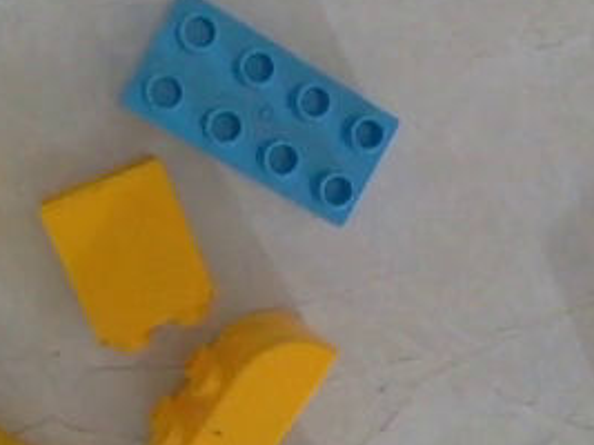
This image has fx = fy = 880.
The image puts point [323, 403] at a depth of 24.8 centimeters.
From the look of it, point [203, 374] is 21.7 centimeters from the camera.
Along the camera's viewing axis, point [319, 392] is 24.7 centimeters out.
